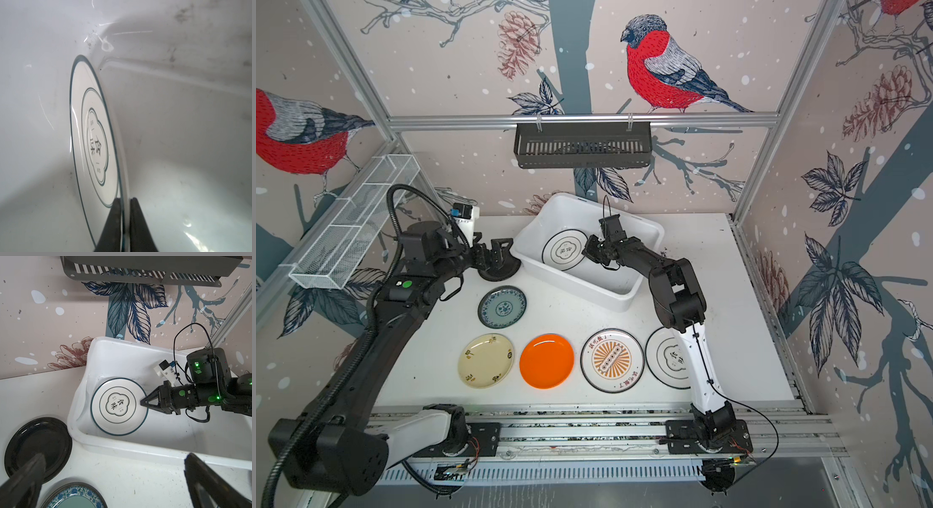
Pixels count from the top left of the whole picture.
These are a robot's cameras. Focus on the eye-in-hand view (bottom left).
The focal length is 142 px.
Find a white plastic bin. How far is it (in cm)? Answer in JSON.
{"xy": [175, 453], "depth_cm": 26.3}
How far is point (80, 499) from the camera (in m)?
0.311
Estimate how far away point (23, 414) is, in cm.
41.3
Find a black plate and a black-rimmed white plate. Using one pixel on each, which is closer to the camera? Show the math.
Black plate: at (37, 448), depth ≈ 35.7 cm
Black-rimmed white plate: at (119, 406), depth ≈ 46.2 cm
Comparison: 35.7 < 46.2
Closer: black plate
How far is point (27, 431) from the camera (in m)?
0.368
